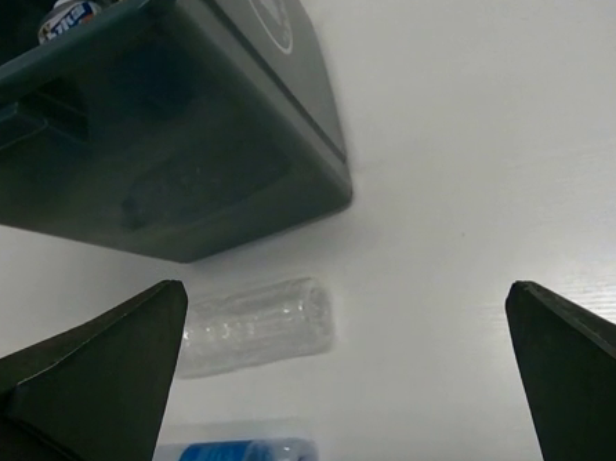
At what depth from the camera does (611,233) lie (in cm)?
43.3

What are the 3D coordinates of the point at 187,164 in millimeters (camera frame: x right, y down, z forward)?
(-80, -44, 368)

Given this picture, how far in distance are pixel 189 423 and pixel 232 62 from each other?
0.39 metres

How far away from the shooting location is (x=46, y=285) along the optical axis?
2.190 feet

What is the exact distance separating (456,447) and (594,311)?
15.9 centimetres

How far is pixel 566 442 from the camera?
0.11 metres

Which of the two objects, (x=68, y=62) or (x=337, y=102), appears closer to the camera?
(x=68, y=62)

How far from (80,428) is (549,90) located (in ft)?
1.62

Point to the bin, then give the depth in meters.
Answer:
(178, 123), 0.319 meters

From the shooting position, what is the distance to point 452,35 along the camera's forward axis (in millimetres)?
536

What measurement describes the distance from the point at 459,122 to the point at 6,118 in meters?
0.38

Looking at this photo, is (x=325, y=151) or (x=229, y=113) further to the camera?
(x=325, y=151)

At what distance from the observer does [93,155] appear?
0.33 metres

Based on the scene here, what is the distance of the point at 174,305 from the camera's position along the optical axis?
0.14 metres

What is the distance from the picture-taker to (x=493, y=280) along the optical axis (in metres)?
0.46

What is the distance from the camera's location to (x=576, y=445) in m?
0.10

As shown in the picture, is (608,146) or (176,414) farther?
(176,414)

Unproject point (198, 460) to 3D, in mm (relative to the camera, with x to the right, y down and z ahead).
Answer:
(-92, 194, 473)
